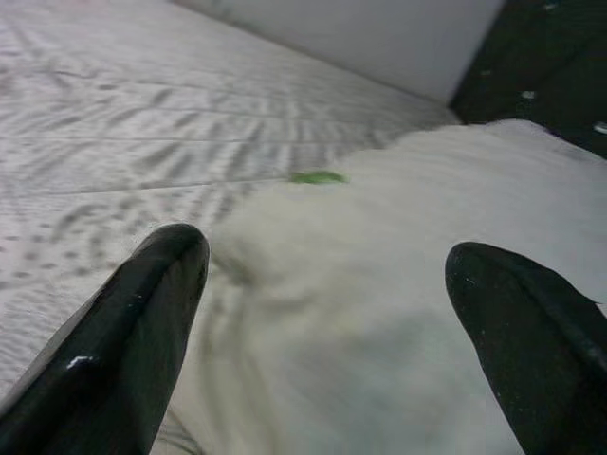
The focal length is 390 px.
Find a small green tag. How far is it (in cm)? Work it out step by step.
Position in the image: (318, 175)
Edges: (288, 179), (343, 175)
Size in the image = √((343 − 288)² + (179 − 175)²) = 55 px
True size ≈ 3.9 cm
Depth = focal length × true size ÷ size in the image = 390 × 3.9 ÷ 55 = 27.7 cm
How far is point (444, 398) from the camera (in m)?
0.17
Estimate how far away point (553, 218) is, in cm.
24.1
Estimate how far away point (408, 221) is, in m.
0.22
